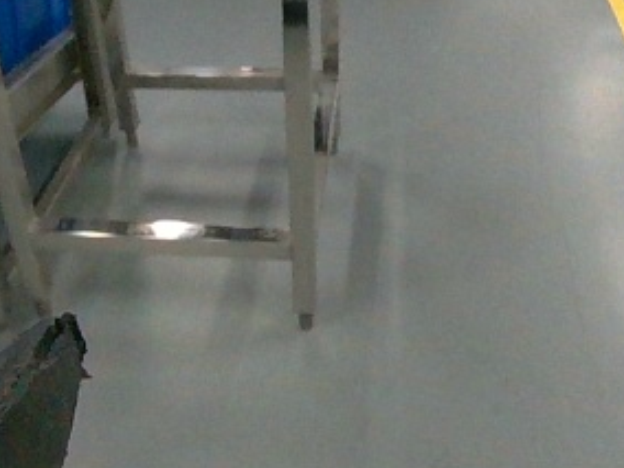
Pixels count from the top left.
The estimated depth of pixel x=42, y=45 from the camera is 188 centimeters.
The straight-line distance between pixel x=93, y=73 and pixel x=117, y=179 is 24 centimeters.
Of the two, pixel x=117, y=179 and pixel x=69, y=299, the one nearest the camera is pixel x=69, y=299.
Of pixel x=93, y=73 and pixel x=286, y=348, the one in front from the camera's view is pixel x=286, y=348.
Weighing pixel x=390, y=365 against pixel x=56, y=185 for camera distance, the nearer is pixel x=390, y=365.
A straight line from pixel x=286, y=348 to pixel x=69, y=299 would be 41 centimeters long.
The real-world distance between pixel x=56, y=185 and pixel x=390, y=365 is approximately 77 centimeters.
